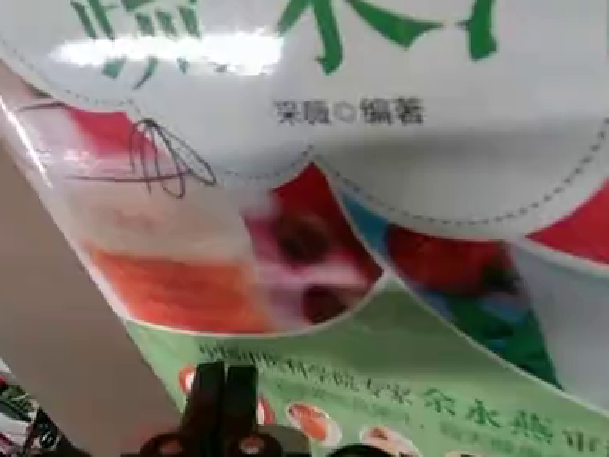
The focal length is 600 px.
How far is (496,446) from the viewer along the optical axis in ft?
0.44

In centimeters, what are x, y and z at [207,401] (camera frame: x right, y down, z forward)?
(-2.1, 3.7, 13.2)

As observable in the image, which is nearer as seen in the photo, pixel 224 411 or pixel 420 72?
pixel 420 72

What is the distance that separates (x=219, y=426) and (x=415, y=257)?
2.07 inches

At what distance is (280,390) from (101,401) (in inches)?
9.83

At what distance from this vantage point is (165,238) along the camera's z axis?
5.13 inches

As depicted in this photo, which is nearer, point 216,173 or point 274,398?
point 216,173

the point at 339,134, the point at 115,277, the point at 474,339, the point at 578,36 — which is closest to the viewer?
the point at 578,36

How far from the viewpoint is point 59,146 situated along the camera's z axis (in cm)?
12.2

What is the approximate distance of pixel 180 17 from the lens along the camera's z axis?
9.1 cm

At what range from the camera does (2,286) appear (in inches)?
12.42

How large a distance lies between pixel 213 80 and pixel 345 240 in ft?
0.12

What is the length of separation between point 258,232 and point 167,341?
5.5 cm

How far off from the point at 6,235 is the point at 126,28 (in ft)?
0.71

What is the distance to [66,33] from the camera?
10.1 cm

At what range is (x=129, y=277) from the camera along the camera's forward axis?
5.72 inches

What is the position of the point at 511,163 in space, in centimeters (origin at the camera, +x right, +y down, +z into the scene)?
(3.0, -1.0, 9.0)

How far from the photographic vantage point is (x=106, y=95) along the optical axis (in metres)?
0.11

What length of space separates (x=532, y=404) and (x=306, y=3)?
8.8cm

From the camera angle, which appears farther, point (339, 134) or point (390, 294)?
point (390, 294)

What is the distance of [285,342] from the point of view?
0.458 feet

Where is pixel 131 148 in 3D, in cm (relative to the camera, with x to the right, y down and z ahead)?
(-3.4, -1.6, 11.5)

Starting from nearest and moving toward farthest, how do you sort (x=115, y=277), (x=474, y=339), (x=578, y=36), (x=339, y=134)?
(x=578, y=36), (x=339, y=134), (x=474, y=339), (x=115, y=277)
